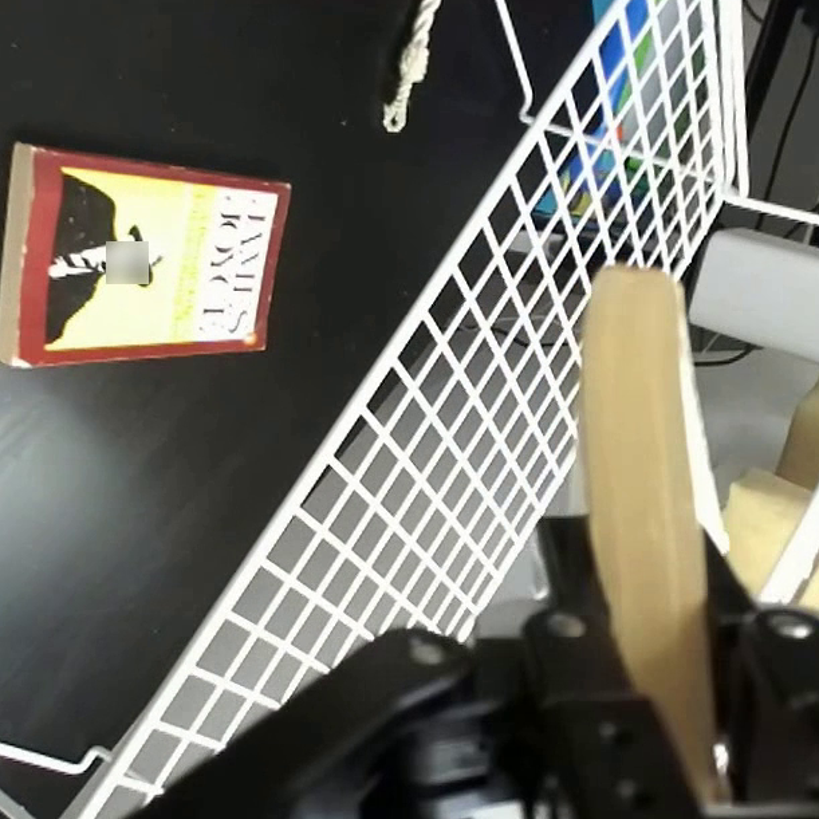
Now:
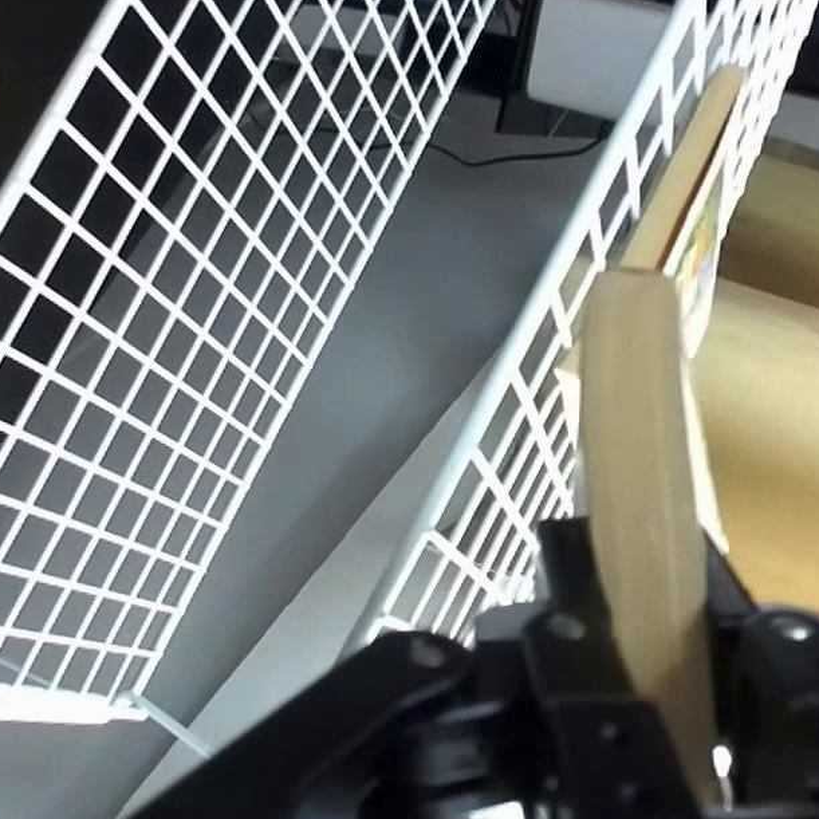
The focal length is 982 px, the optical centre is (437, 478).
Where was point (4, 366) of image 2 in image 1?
[231, 554]
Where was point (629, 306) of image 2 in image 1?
moved
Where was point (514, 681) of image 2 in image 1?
on the gripper
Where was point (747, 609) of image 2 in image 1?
on the gripper
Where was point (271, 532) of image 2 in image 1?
hidden
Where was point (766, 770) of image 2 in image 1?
on the gripper
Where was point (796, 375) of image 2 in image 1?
out of view
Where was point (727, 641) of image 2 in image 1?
on the gripper
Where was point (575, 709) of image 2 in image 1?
on the gripper
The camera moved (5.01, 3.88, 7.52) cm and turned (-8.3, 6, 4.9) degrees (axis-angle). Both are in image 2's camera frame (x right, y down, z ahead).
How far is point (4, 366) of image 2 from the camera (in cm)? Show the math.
In image 1: (231, 554)
Lens distortion: small
Corrected for the turn = (231, 554) rotated by (8.3, -6, -4.9) degrees = (123, 434)
Parallax in x = 123 - 4 = 119 px
Pixels from centre = 123 - 437 = -314 px
Depth = (focal length * move right - pixels from centre * move ahead) / parallax = (982 * 5.01 - (-314) * 7.52) / 119 = (4919.82 - (-2361.28)) / 119 = 7281.1 / 119 = 61.2 cm
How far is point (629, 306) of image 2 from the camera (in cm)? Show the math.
In image 1: it moved, so can't triangulate
Estimated depth ≈ 16.4 cm
